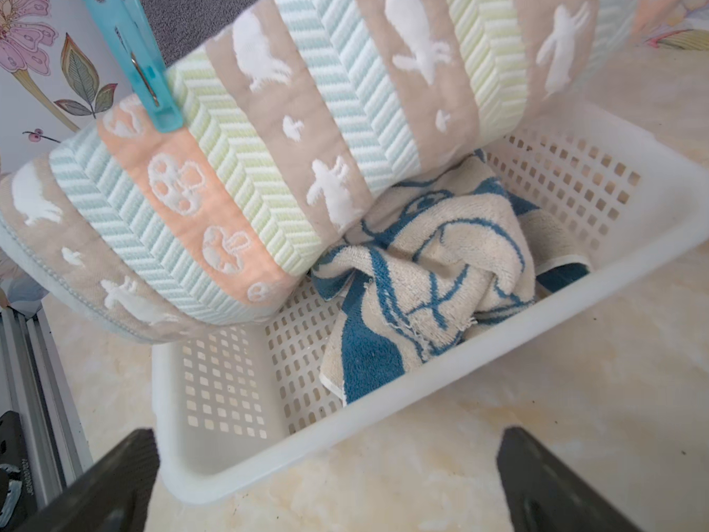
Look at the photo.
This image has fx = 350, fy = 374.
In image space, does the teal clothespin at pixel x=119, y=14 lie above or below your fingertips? The teal clothespin at pixel x=119, y=14 appears above the fingertips in the picture.
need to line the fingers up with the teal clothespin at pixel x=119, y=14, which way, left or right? It's left for the teal clothespin at pixel x=119, y=14.
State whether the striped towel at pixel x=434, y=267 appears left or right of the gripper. right
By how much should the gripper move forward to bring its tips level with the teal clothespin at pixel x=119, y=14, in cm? About 10 cm along the axis.
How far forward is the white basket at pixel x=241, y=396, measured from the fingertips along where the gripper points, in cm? Around 14 cm to go.
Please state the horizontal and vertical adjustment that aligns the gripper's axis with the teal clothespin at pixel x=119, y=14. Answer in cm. Move 8 cm to the left and 10 cm up.
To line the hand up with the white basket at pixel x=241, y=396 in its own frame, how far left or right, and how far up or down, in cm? To line the gripper up with the white basket at pixel x=241, y=396 in its own frame, it should move 7 cm to the left and 14 cm down.
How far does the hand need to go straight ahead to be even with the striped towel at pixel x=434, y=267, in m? Close to 0.13 m.
